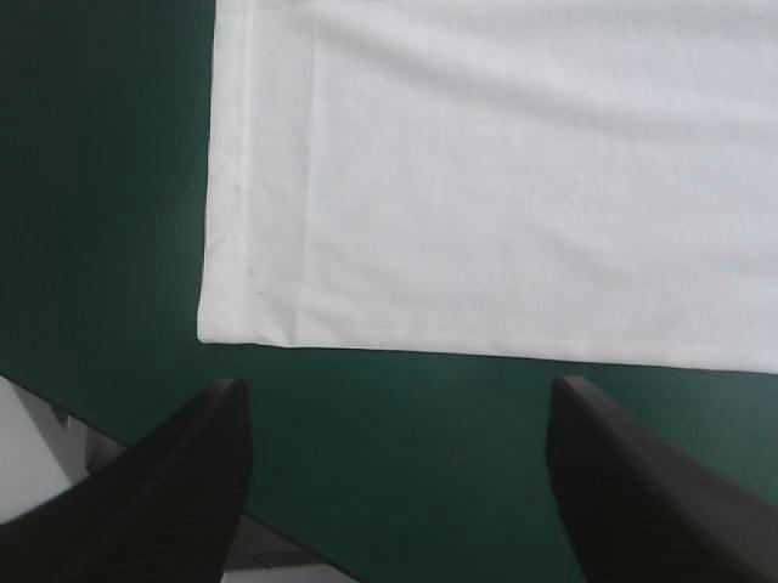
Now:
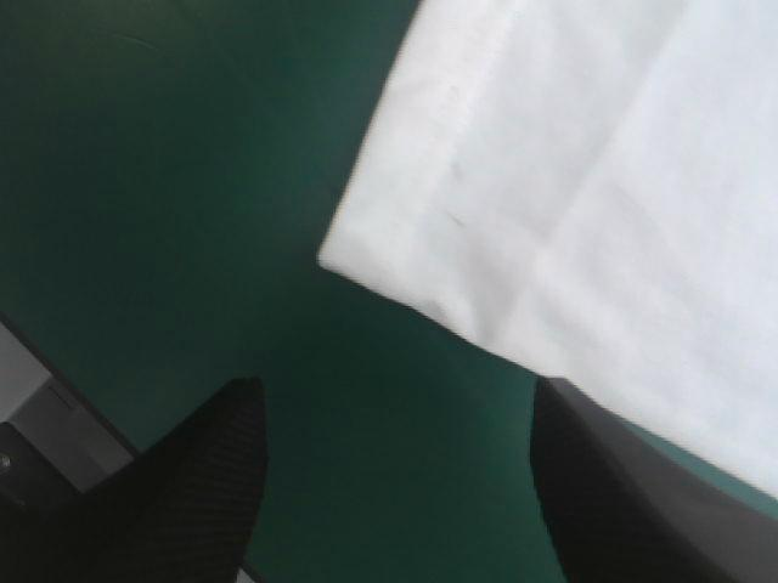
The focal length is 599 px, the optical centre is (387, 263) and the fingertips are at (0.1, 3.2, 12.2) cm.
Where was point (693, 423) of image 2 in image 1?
[402, 335]
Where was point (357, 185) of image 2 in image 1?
[204, 298]
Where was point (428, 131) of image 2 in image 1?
[229, 260]
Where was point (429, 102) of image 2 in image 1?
[225, 248]
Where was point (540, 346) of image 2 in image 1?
[317, 332]
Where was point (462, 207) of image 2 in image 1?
[260, 285]
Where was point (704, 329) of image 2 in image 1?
[387, 286]
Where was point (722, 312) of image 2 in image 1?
[390, 273]
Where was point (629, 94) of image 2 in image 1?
[301, 198]
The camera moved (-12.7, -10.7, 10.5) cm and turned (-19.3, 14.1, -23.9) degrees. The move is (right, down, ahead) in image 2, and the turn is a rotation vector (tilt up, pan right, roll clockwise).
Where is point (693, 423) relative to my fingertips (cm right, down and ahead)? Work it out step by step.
In image 1: (402, 335)
Lens distortion: small
Corrected for the turn = (402, 335) rotated by (19.3, -14.1, 23.9) degrees = (265, 103)
Disparity in x = 265 - 693 = -428 px
Pixels from centre = 265 - 387 = -122 px
Depth = (focal length * move right - pixels from centre * move ahead) / disparity = (599 * (-12.7) - (-122) * 10.5) / (-428) = (-7607.3 - (-1281)) / (-428) = -6326.3 / (-428) = 14.8 cm
Right of the camera = (x - centre x) * depth / focal length = (693 - 387) * 14.8 / 599 = 7.6 cm
Down from the camera = (y - centre y) * depth / focal length = (423 - 263) * 14.8 / 599 = 4.0 cm
From the fingertips = (right, down, depth) - fingertips = (7.6, 4.0, 14.8) - (0.1, 3.2, 12.2) = (7.5, 0.8, 2.6) cm
Between the fingers? no
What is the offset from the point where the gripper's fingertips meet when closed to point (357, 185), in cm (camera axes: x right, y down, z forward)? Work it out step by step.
In image 1: (204, 298)
Lens distortion: small
Corrected for the turn = (204, 298) rotated by (19.3, -14.1, 23.9) degrees = (59, -40)
Disparity in x = 59 - 357 = -298 px
Pixels from centre = 59 - 387 = -328 px
Depth = (focal length * move right - pixels from centre * move ahead) / disparity = (599 * (-12.7) - (-328) * 10.5) / (-298) = (-7607.3 - (-3444)) / (-298) = -4163.3 / (-298) = 14.0 cm
Right of the camera = (x - centre x) * depth / focal length = (357 - 387) * 14.0 / 599 = -0.7 cm
Down from the camera = (y - centre y) * depth / focal length = (185 - 263) * 14.0 / 599 = -1.8 cm
From the fingertips = (right, down, depth) - fingertips = (-0.7, -1.8, 14.0) - (0.1, 3.2, 12.2) = (-0.8, -5.0, 1.8) cm
Between the fingers? no
